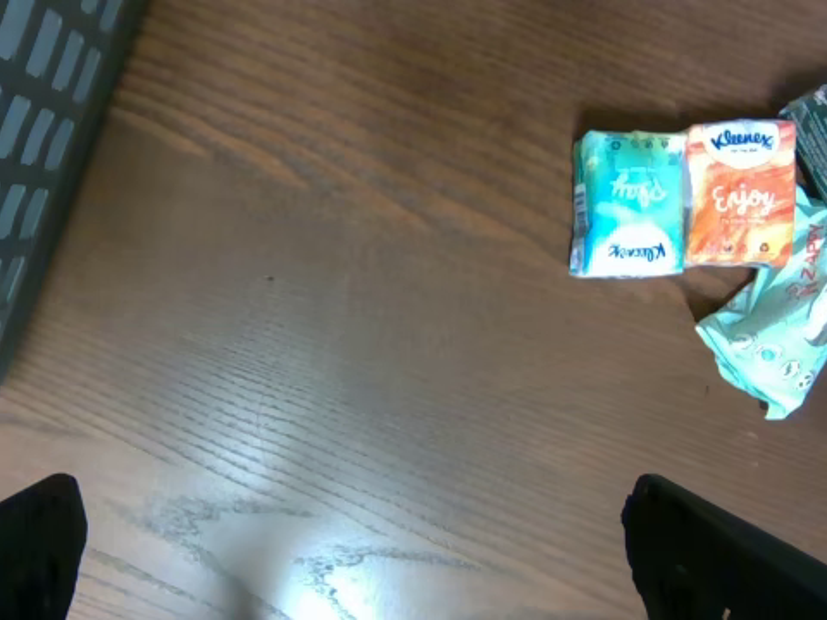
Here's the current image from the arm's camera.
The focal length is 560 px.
In reality, the orange Kleenex pack seen at (741, 152) is 5.2 cm wide.
Measured along its longest side, the orange Kleenex pack seen at (741, 152) is about 7.3 cm.
The estimate for the length of the teal wipes packet seen at (629, 164) is 7.3 cm.
